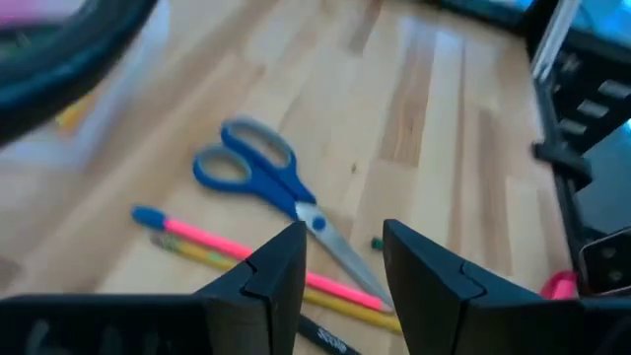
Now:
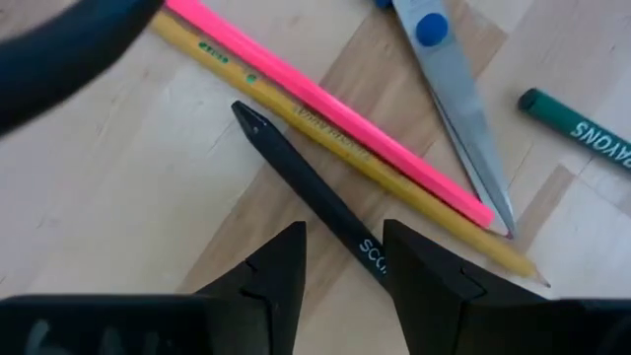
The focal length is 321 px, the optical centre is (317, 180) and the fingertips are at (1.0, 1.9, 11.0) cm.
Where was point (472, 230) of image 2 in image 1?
[371, 313]
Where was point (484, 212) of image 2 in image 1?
[374, 300]
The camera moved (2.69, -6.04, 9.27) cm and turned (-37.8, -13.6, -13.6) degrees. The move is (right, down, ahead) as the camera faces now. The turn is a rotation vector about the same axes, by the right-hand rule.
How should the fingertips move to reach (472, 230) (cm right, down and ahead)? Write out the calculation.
Match in image 1: (371, 313)
Lens distortion: small
Without the rotation = (371, 313) rotated by (37.8, 13.6, 13.6) degrees = (443, 113)
Disparity in y = 113 - 230 = -117 px
Pixels from centre = 113 - 180 = -67 px
Depth = (focal length · move down - pixels from centre · move ahead) / disparity = (321 · (-6.04) - (-67) · 9.27) / (-117) = (-1938.84 - (-621.09)) / (-117) = -1317.75 / (-117) = 11.3 cm
Right of the camera = (x - centre x) · depth / focal length = (472 - 317) · 11.3 / 321 = 5.5 cm
Down from the camera = (y - centre y) · depth / focal length = (230 - 180) · 11.3 / 321 = 1.8 cm
Offset = (right, down, depth) - fingertips = (5.5, 1.8, 11.3) - (1.0, 1.9, 11.0) = (4.5, -0.1, 0.3) cm
Between the fingers? maybe
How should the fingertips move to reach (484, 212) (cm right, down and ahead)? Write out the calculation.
Match in image 1: (374, 300)
Lens distortion: small
Without the rotation = (374, 300) rotated by (37.8, 13.6, 13.6) degrees = (451, 102)
Disparity in y = 102 - 212 = -110 px
Pixels from centre = 102 - 180 = -78 px
Depth = (focal length · move down - pixels from centre · move ahead) / disparity = (321 · (-6.04) - (-78) · 9.27) / (-110) = (-1938.84 - (-723.06)) / (-110) = -1215.78 / (-110) = 11.1 cm
Right of the camera = (x - centre x) · depth / focal length = (484 - 317) · 11.1 / 321 = 5.8 cm
Down from the camera = (y - centre y) · depth / focal length = (212 - 180) · 11.1 / 321 = 1.1 cm
Offset = (right, down, depth) - fingertips = (5.8, 1.1, 11.1) - (1.0, 1.9, 11.0) = (4.8, -0.8, 0.1) cm
Between the fingers? maybe
